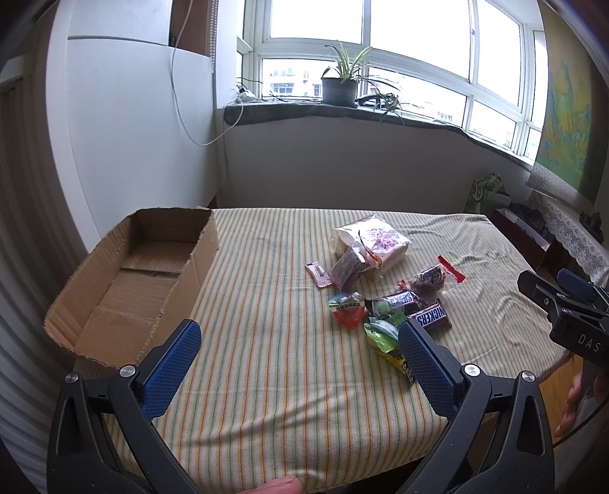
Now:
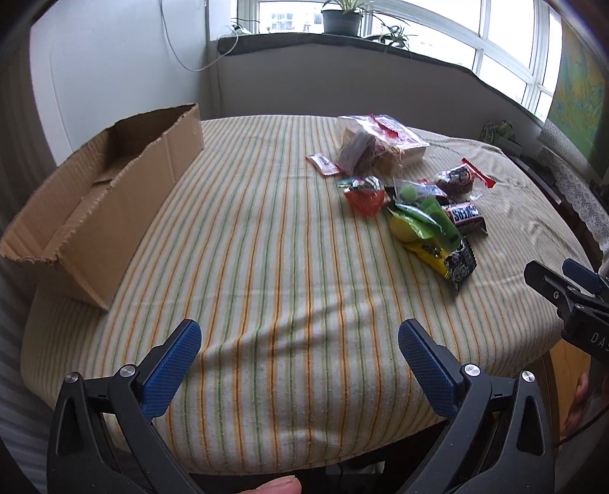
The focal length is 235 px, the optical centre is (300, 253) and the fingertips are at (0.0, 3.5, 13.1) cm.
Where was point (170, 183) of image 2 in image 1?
[197, 290]
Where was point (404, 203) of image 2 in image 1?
[378, 317]
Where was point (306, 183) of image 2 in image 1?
[305, 296]
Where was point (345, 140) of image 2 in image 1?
[337, 249]
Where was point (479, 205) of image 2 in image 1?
[449, 298]
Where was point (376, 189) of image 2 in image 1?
[358, 305]
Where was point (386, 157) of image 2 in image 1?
[370, 271]
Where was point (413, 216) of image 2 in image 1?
[382, 332]
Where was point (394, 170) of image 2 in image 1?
[377, 280]
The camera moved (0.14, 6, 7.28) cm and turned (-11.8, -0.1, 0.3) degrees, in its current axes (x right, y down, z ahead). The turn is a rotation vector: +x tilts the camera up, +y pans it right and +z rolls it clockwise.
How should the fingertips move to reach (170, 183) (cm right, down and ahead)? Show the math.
Match in image 1: (197, 290)
Lens distortion: too large to triangulate
Depth ≈ 19.9 cm
Right of the camera ≈ -12.8 cm
Down from the camera ≈ -6.9 cm
From the fingertips = (right, down, depth) − fingertips = (-12.8, -6.9, 19.9) − (0.0, 3.5, 13.1) = (-12.8, -10.4, 6.8) cm
Would the fingertips close on that exact spot? no
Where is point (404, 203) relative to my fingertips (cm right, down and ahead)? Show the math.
Match in image 1: (378, 317)
Lens distortion: too large to triangulate
Depth ≈ 17.2 cm
Right of the camera ≈ 8.3 cm
Down from the camera ≈ -4.0 cm
From the fingertips = (right, down, depth) − fingertips = (8.3, -4.0, 17.2) − (0.0, 3.5, 13.1) = (8.3, -7.5, 4.1) cm
Would the fingertips close on that exact spot? no
